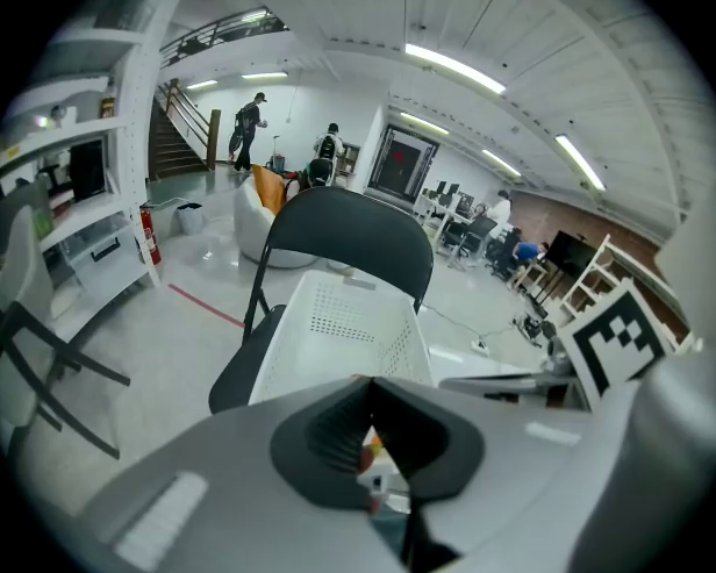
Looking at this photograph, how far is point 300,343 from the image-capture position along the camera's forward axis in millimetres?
440

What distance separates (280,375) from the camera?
27.4cm

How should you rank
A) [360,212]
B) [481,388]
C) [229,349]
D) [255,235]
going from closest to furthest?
[481,388]
[360,212]
[229,349]
[255,235]

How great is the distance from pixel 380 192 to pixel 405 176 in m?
0.955

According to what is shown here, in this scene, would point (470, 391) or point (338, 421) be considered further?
point (470, 391)

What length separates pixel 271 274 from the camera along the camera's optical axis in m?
1.261

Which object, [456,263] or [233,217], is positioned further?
[456,263]

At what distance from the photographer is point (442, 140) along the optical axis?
12.170 ft

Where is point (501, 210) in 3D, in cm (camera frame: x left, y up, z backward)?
(-243.1, 131.4, -232.2)

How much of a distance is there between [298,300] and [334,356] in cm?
21.1

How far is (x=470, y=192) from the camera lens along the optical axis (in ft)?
14.385

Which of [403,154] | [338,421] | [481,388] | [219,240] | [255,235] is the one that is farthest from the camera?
[403,154]

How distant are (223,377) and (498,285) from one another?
387.8cm

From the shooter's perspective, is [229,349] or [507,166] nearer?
[229,349]

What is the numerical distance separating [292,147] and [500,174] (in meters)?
5.732

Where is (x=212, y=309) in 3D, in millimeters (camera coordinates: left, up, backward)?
(859, -133, -866)

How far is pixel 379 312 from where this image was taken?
0.449 metres

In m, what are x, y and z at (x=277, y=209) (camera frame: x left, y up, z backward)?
(0.655, 0.619, -1.291)

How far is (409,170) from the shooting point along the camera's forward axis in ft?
15.980

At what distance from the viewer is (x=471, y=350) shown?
47.74 inches

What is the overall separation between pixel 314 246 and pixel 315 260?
3.742ft

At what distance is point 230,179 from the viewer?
2.696 meters

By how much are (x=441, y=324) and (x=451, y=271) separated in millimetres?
1421
